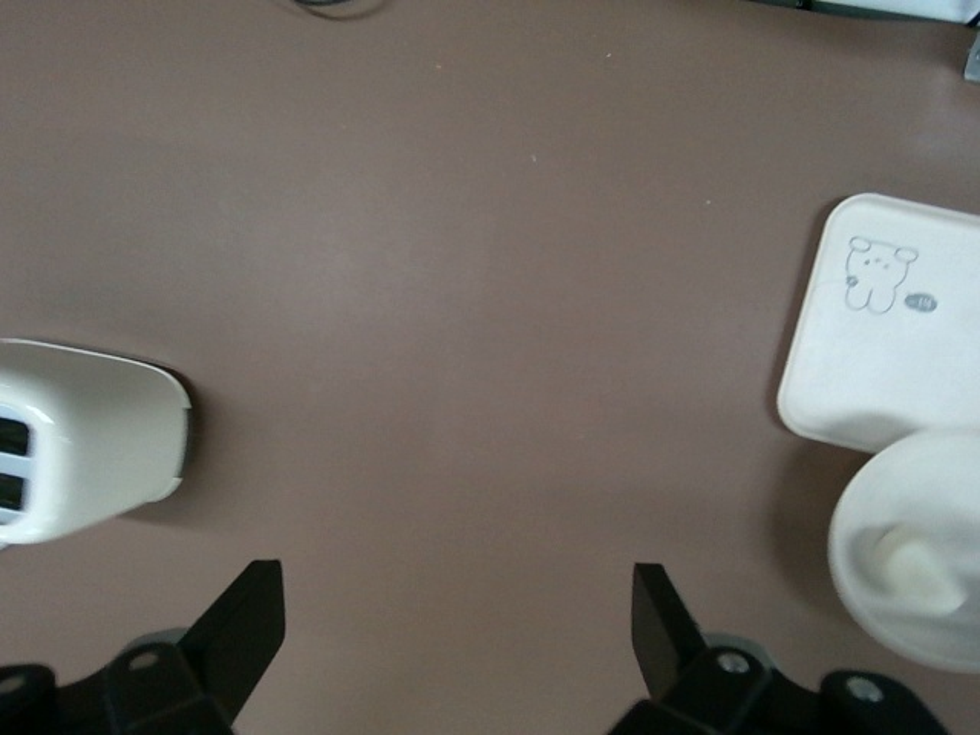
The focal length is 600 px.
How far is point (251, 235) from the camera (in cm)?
56.6
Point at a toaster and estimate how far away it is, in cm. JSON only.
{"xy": [84, 437], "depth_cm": 44.2}
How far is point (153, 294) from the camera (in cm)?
57.8
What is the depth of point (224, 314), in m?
0.574
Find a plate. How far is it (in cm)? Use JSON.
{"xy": [931, 481], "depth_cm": 52.5}
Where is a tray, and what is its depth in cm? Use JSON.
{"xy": [888, 328], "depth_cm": 52.5}
